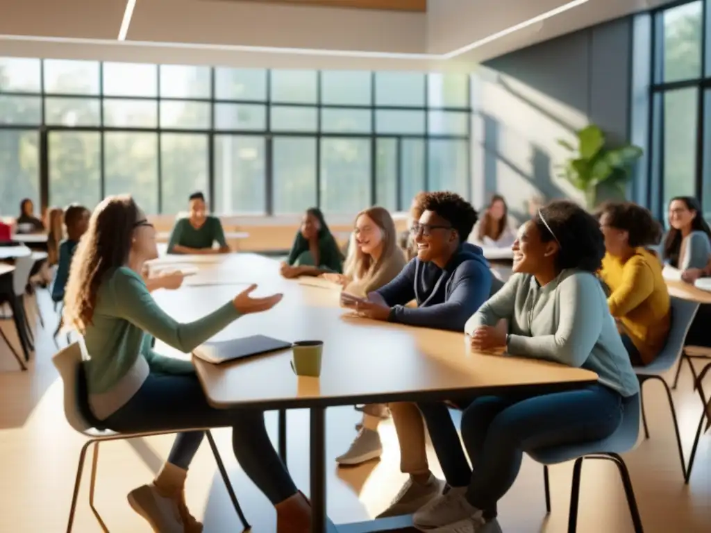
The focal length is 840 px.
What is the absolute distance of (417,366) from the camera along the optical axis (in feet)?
7.71

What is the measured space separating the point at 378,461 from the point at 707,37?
8108mm

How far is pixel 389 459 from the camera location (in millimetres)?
3906

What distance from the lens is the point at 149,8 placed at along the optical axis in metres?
11.6

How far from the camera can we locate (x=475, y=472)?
8.25 feet

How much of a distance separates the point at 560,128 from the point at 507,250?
19.0ft

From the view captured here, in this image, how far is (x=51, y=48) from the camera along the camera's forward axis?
1248cm

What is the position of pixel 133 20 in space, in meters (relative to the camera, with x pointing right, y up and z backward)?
(-3.04, 3.38, -11.53)

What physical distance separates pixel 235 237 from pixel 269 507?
930 centimetres

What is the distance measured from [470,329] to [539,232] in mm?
405

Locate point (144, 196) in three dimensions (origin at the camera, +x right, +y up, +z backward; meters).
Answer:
(-3.90, 1.29, -15.50)

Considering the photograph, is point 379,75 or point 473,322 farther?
point 379,75

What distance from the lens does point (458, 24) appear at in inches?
486

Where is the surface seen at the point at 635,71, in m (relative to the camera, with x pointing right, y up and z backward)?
(3.72, 2.60, -11.16)

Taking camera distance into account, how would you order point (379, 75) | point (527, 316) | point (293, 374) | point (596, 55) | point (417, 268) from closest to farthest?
point (293, 374)
point (527, 316)
point (417, 268)
point (596, 55)
point (379, 75)

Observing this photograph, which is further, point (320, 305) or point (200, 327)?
point (320, 305)

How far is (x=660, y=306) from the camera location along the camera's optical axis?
3.50 meters

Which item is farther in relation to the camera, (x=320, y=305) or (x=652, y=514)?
(x=320, y=305)

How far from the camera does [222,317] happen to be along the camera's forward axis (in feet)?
8.16

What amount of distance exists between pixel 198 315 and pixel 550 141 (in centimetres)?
1084

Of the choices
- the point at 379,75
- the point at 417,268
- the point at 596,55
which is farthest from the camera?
the point at 379,75

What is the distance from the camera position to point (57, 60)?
14.0 metres

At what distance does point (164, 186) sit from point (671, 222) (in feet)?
36.8
